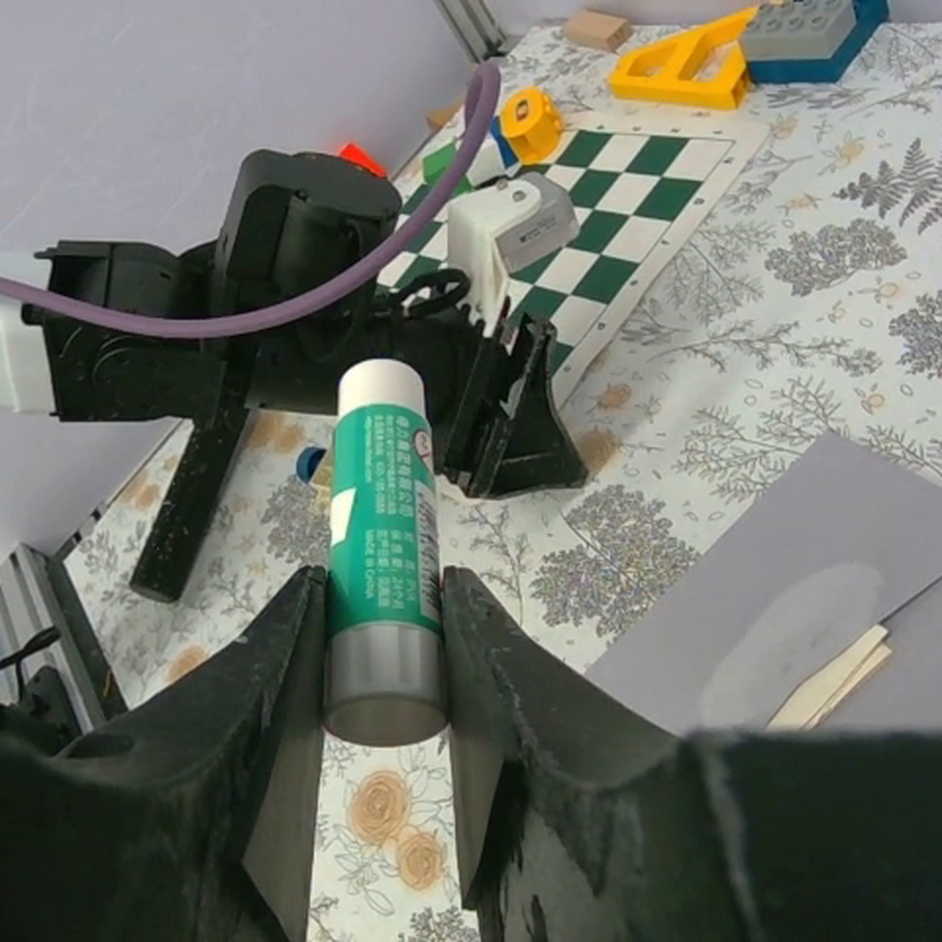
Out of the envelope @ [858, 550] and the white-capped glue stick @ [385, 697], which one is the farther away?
The envelope

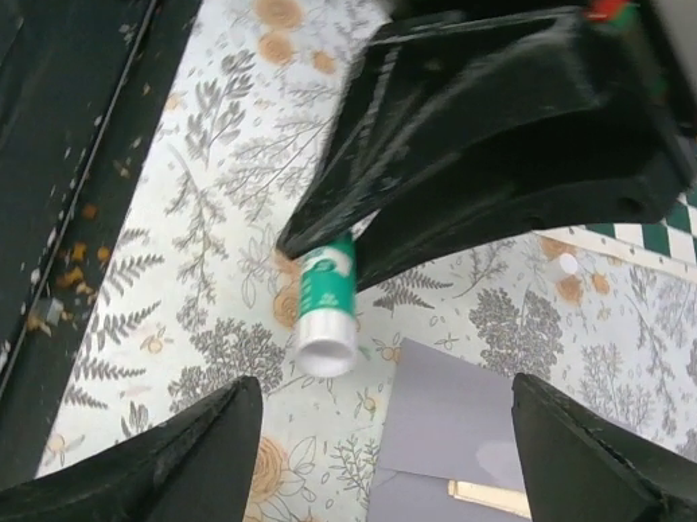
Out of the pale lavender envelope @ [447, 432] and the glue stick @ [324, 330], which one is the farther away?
The pale lavender envelope

